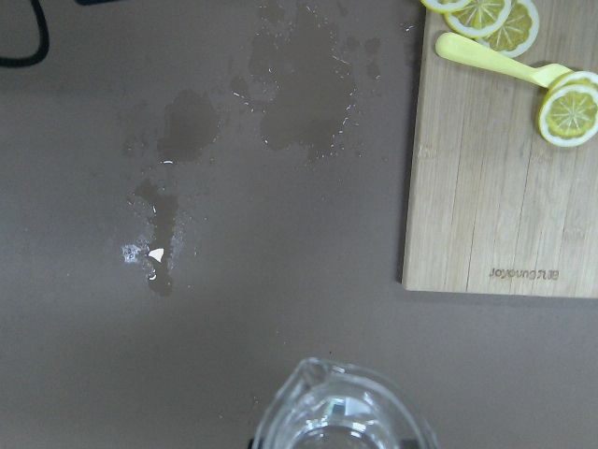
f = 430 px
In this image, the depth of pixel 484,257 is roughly 17.3 in.
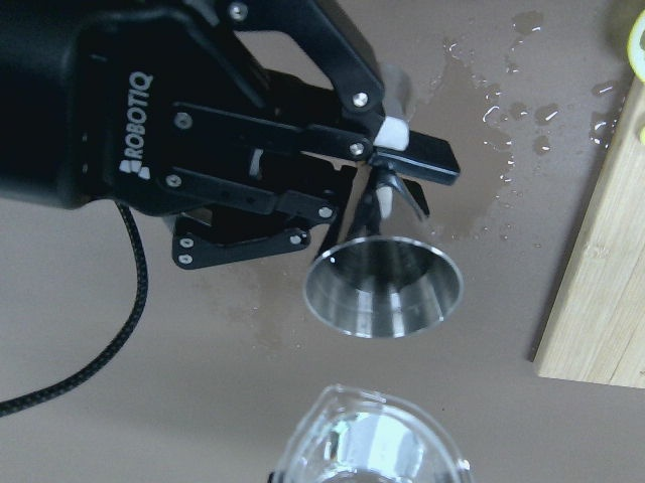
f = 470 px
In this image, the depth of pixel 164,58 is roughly 5.4 in.
